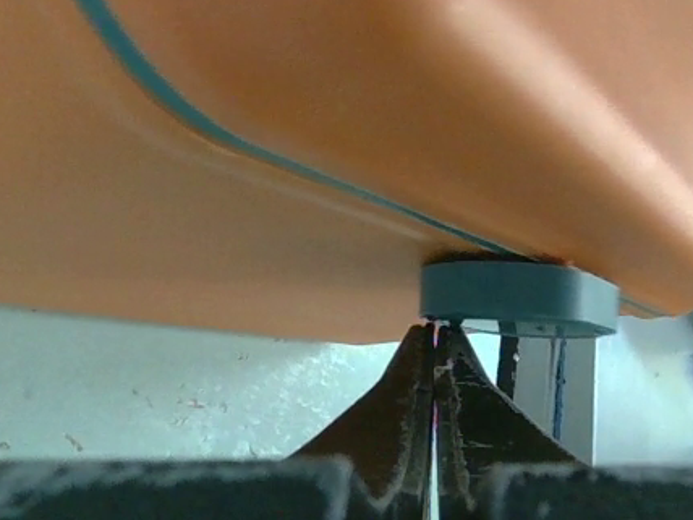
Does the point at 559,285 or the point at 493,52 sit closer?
the point at 493,52

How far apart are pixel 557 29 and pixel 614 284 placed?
0.072 metres

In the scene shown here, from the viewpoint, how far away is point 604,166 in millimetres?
95

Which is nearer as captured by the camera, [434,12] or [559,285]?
[434,12]

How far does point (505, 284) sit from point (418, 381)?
0.025 meters

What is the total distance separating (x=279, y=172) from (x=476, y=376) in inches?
1.80

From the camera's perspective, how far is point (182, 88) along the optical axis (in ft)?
0.235

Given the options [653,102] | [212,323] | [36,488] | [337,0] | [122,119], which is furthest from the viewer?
[212,323]

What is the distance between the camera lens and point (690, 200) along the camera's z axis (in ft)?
0.411

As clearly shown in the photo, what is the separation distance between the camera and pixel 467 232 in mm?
108

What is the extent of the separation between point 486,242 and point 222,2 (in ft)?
0.206

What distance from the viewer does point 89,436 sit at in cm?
19.5

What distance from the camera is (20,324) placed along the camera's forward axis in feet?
0.610

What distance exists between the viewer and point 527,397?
1.326 feet

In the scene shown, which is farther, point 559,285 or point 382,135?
point 559,285

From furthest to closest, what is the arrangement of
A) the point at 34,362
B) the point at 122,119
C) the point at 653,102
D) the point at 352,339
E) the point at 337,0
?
the point at 352,339
the point at 34,362
the point at 653,102
the point at 122,119
the point at 337,0

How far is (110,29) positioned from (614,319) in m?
0.100

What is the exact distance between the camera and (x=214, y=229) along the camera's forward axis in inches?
4.70

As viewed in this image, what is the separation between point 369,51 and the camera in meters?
0.065

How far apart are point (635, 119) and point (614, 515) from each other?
8.5 centimetres

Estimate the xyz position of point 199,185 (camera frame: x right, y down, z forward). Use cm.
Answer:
(-2.0, -1.0, 10.0)

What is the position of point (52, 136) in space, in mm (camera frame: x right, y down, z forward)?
(-36, -15, 92)

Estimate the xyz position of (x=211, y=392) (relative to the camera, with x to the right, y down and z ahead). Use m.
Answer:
(-0.042, 0.042, 0.229)
